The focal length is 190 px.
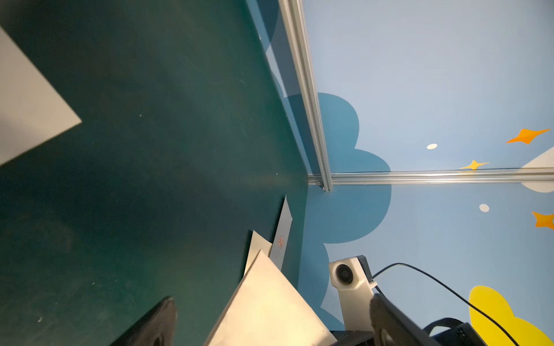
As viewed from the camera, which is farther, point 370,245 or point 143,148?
point 370,245

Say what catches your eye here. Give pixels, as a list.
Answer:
- white sheet (27, 98)

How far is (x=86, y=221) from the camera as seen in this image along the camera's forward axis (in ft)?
0.436

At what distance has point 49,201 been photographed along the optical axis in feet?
0.382

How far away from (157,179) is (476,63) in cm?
59.5

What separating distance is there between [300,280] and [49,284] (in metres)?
0.674

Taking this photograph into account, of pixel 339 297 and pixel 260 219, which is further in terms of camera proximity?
pixel 260 219

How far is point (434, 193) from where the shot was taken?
676mm

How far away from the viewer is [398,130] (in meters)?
0.558

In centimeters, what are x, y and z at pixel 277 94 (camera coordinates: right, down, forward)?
(0.9, -20.5, 46.9)

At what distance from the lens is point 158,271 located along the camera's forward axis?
184 millimetres

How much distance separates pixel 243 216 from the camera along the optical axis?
32.6cm

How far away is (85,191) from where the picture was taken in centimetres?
13.2

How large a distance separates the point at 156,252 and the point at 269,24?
40.1cm

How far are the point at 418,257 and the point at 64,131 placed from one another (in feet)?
2.671

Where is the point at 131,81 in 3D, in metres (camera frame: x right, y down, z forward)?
(-0.117, -0.079, 0.159)

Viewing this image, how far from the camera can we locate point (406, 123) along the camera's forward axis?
53.3 centimetres

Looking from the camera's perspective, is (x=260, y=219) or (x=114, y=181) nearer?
(x=114, y=181)
